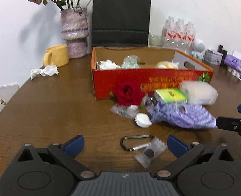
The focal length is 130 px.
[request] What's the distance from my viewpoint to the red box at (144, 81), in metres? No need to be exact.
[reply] 0.28 meters
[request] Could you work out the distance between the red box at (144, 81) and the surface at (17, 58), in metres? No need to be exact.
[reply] 0.83 meters
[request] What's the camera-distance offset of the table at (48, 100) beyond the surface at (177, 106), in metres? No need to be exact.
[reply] 0.06 meters
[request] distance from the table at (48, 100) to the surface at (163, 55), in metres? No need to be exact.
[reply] 0.44 meters
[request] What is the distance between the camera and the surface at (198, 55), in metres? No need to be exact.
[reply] 0.66 meters
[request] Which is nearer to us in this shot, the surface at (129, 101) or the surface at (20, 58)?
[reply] the surface at (129, 101)
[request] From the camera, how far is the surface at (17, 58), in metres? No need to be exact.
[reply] 0.62 meters
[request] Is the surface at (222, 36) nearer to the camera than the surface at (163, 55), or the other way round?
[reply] the surface at (163, 55)
